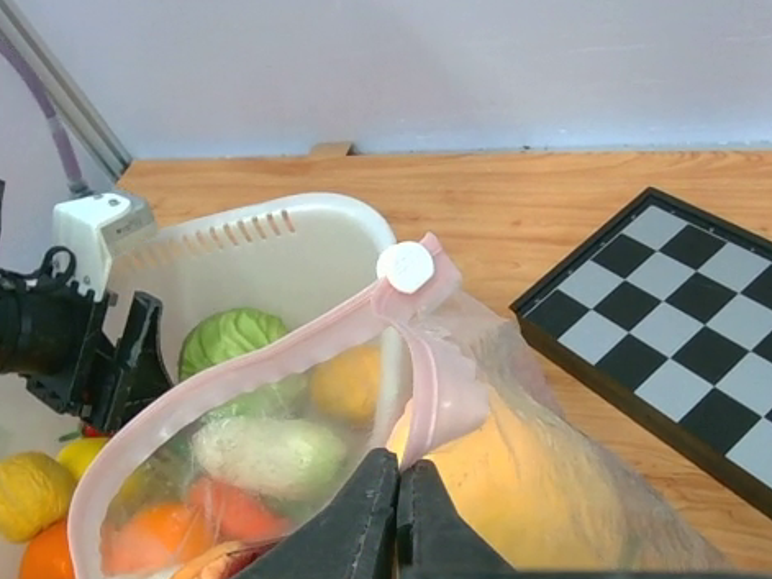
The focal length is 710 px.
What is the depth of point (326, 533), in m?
0.099
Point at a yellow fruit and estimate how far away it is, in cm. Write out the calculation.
Position in the image: (28, 481)
Edges: (5, 458), (48, 524)
Size in pixels = √((48 − 5)² + (524 − 458)²) = 79 px
True size ≈ 5.5 cm
Distance = focal length × true size ÷ size in pixels = 710 × 5.5 ÷ 79 = 49.4 cm
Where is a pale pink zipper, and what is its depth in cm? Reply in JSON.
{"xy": [448, 410], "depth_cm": 15.0}
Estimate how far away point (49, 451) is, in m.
0.556
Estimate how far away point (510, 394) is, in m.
0.167
